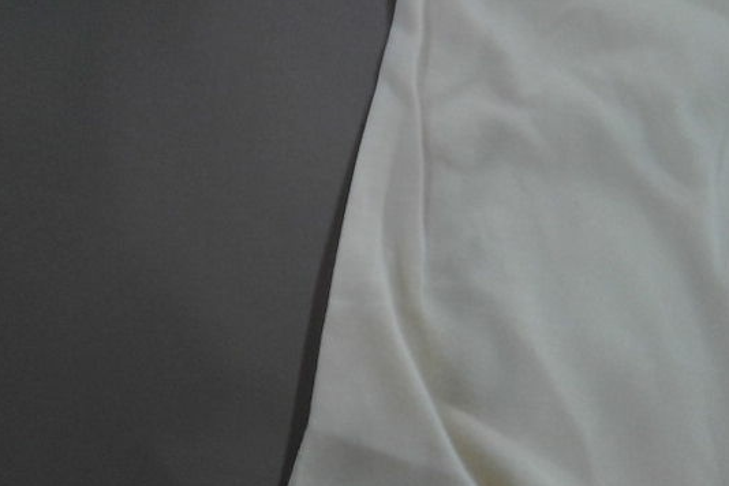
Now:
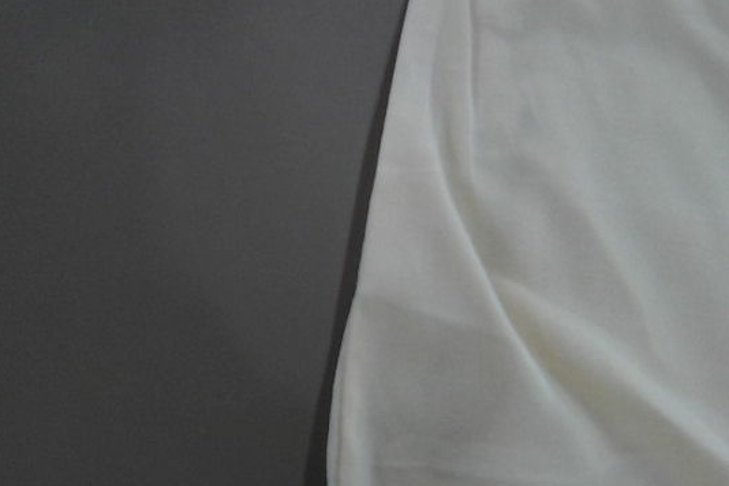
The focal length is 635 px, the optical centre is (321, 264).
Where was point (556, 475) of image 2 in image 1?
out of view
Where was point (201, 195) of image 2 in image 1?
[150, 325]
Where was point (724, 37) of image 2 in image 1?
[665, 174]
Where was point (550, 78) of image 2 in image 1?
[500, 211]
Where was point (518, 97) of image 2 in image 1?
[468, 230]
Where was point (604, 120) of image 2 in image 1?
[550, 254]
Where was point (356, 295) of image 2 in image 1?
[306, 428]
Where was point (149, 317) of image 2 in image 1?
[92, 451]
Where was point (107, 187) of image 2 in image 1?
[52, 316]
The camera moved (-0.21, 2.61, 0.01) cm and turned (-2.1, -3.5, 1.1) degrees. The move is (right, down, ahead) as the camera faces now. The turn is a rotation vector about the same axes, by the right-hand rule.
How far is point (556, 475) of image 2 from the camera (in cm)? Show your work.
In image 1: out of view, so can't triangulate
Depth ~ 15.2 cm
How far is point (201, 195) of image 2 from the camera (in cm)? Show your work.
In image 1: (150, 325)
Lens distortion: small
With the camera's turn undone = (150, 325) rotated by (2.1, 3.5, -1.1) degrees = (192, 304)
Parallax in y = 304 - 195 = 109 px
Pixels from centre = 304 - 264 = 40 px
Depth = (focal length * move down - pixels from centre * move ahead) / parallax = (635 * 2.61 - 40 * 0.01) / 109 = (1657.35 - 0.4) / 109 = 1656.95 / 109 = 15.2 cm
